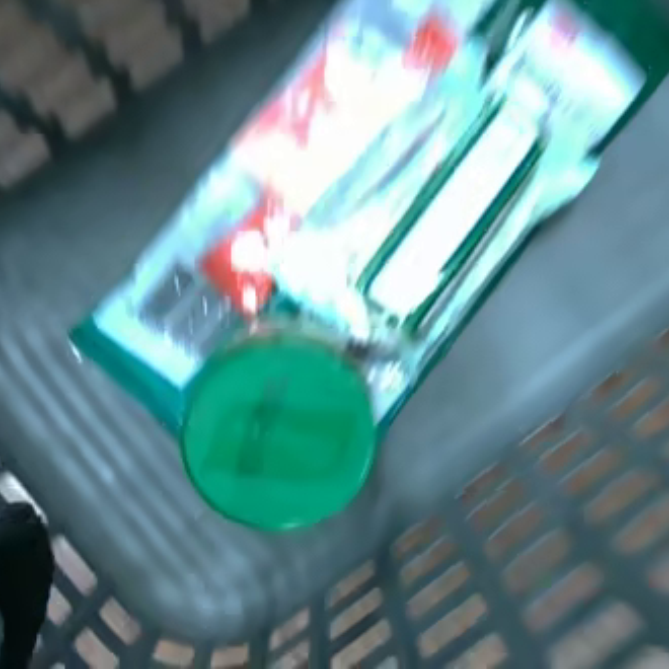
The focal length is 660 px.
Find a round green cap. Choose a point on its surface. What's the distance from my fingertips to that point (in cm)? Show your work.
Where the fingertips would meet: at (383, 538), depth ≈ 9.5 cm
Round green cap: at (278, 434), depth ≈ 21.7 cm
Forward = object depth - fingertip depth = 21.7 - 9.5 = 12.2 cm
Right of the fingertips ≈ -3.6 cm
Down from the fingertips ≈ 0.9 cm
Straight-line distance = √(forward² + right² + down²) = √(12.2² + (-3.6)² + 0.9²) = 12.8 cm
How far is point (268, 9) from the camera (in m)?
0.296
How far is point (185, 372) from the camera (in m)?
0.296
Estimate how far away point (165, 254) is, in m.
0.290
